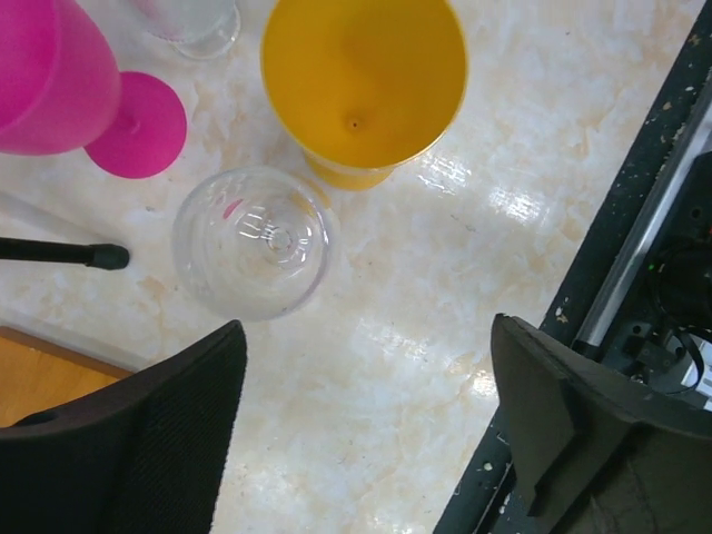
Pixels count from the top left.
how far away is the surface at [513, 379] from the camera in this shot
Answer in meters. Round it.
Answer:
0.13 meters.
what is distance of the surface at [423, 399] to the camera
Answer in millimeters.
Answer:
373 millimeters.
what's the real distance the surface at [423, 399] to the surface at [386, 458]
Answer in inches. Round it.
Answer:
2 inches.
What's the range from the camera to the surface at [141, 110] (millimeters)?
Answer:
342 millimeters.
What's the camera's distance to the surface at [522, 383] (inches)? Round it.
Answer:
5 inches.
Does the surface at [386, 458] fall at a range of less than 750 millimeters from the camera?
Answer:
Yes.
